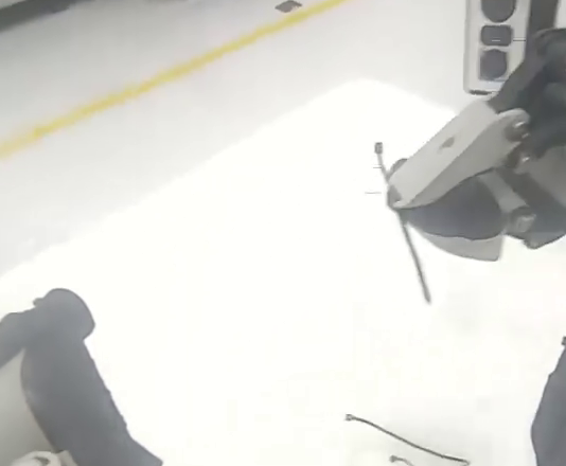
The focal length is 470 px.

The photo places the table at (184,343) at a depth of 16.8 inches.
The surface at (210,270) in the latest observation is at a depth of 19.2 inches.
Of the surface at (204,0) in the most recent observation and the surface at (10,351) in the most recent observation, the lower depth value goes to the surface at (10,351) in the most recent observation.
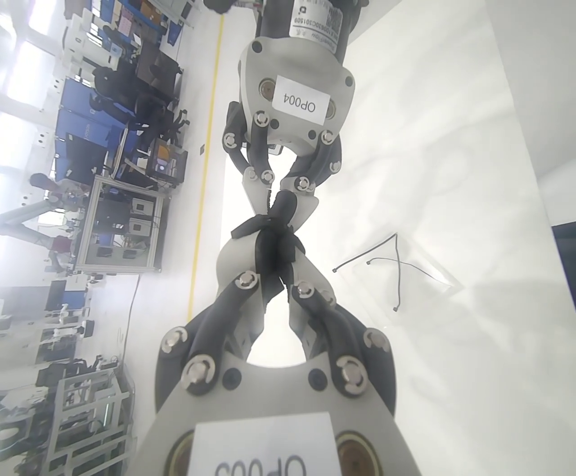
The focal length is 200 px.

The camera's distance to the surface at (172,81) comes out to 136.1 inches.
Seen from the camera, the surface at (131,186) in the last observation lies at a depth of 109.2 inches.
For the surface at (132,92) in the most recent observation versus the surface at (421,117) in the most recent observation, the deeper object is the surface at (132,92) in the most recent observation.
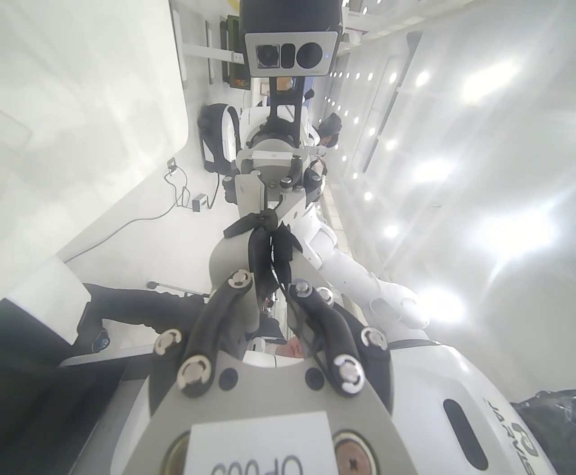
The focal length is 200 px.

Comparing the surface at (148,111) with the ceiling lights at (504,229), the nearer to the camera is the surface at (148,111).
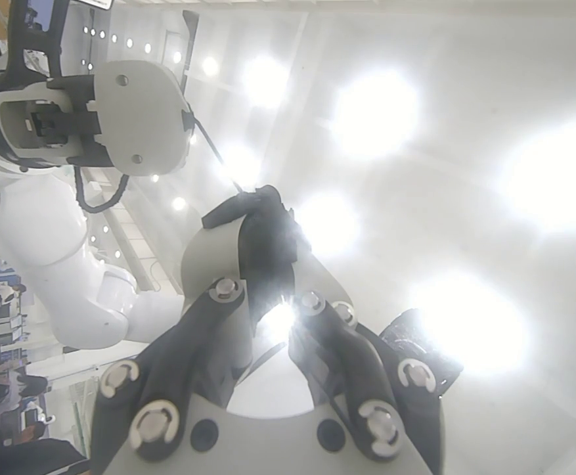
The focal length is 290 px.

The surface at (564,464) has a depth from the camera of 158.3 inches.
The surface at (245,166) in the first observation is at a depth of 23.8 inches.
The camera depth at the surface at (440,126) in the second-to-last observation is 154.5 inches.
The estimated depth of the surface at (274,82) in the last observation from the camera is 193.9 inches.
